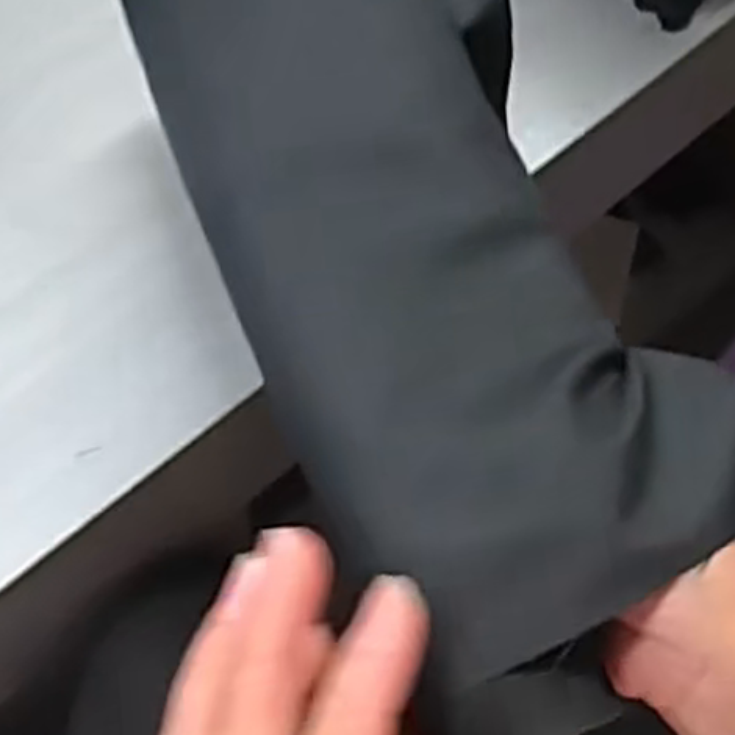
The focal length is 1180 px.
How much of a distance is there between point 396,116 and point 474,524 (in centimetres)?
13.9

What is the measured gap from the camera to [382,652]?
0.838 ft

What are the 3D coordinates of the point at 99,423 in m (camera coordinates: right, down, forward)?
(-0.104, 0.022, 0.463)

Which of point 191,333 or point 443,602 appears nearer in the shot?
point 443,602

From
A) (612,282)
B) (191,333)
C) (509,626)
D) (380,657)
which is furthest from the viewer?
(612,282)

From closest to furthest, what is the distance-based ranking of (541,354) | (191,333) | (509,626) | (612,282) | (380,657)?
(380,657)
(509,626)
(541,354)
(191,333)
(612,282)

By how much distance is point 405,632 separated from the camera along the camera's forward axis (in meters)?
0.257

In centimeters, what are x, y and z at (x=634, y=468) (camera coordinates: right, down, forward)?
(7.7, 2.9, 33.6)

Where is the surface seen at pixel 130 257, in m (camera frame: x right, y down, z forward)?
(-0.098, -0.046, 0.492)

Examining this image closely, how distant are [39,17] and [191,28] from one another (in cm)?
16.4

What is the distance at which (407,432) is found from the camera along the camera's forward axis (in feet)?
1.110

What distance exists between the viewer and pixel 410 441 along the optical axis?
0.337 meters

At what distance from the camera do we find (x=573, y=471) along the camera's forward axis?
0.332 m

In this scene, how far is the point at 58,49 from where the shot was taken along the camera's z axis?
526 mm

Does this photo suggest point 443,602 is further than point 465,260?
No

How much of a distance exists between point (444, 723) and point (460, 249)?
142 mm

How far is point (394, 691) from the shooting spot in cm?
25.5

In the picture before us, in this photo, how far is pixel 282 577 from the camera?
26.1 cm

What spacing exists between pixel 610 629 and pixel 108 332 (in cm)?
24.0

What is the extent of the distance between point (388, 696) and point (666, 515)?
0.117m

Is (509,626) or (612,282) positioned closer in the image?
(509,626)

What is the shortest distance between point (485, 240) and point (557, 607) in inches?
4.66

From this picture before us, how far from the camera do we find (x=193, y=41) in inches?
15.56
